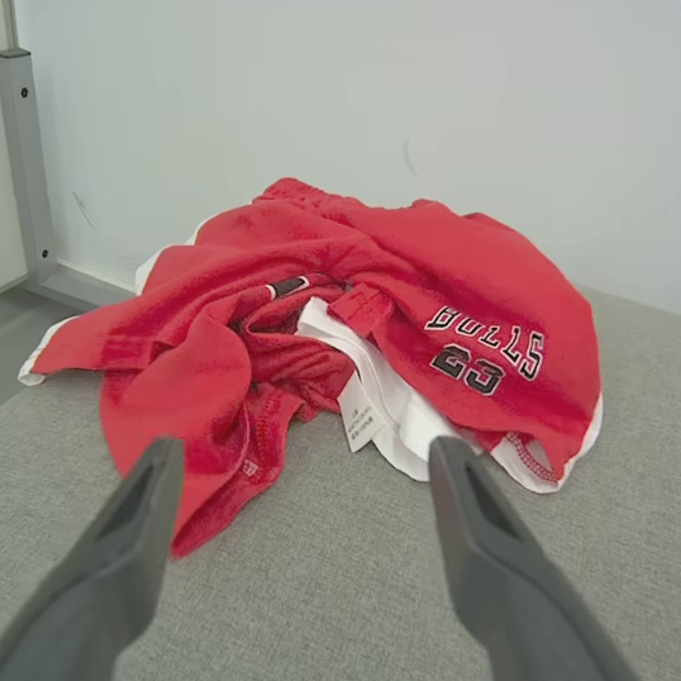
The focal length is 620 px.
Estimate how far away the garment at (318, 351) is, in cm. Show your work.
True span ≈ 23.9 cm
Edge pixels: (103, 390), (586, 304)
Span in pixels = sqrt((586 - 103)^2 + (390 - 304)^2) = 491 px
Depth = focal length * true span / span in pixels = 620 * 23.9 / 491 = 30.2 cm
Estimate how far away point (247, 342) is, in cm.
28.8
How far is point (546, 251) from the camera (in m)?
0.651
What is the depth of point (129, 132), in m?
0.771
